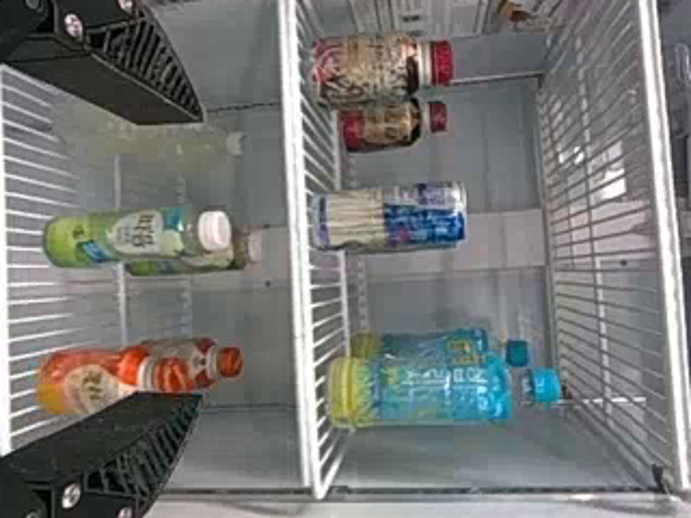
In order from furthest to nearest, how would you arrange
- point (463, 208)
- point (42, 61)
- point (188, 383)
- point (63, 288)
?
point (63, 288), point (188, 383), point (463, 208), point (42, 61)

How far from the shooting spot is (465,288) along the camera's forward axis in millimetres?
704

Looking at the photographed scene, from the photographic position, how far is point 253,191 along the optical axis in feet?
2.483

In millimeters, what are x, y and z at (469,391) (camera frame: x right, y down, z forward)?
(107, 115, 399)

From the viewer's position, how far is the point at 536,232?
0.666 m

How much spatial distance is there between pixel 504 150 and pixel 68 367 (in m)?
0.617

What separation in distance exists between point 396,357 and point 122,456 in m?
0.335

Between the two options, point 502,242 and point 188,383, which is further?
point 502,242

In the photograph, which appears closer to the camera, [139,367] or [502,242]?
[139,367]

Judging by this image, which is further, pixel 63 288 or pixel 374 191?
pixel 63 288

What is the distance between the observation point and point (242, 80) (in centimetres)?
63.2

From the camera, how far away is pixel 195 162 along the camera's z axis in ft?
2.024

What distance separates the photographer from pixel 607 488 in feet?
1.222

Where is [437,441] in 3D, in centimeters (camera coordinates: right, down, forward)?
(10.5, 20.7, 52.7)

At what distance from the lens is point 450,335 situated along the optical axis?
53.7cm

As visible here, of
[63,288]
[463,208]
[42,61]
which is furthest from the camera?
[63,288]

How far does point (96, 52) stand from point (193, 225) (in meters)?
0.355

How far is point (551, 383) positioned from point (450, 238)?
0.524 feet

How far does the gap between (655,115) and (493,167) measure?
14.40 inches

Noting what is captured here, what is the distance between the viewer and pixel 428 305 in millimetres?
715

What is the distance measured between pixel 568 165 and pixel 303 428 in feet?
1.600

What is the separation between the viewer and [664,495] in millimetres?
354

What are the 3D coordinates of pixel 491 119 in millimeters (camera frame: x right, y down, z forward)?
(221, -211, 697)
